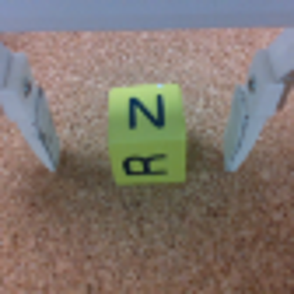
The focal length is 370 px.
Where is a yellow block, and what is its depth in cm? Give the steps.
Position in the image: (148, 134)
Endpoints: (110, 134), (183, 134)
Size in pixels = 183 - 110 = 73 px
True size: about 3.1 cm
Distance = focal length * true size / size in pixels = 370 * 3.1 / 73 = 15.7 cm
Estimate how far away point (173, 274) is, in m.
0.148
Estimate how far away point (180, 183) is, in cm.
17.3
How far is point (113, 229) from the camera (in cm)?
16.0
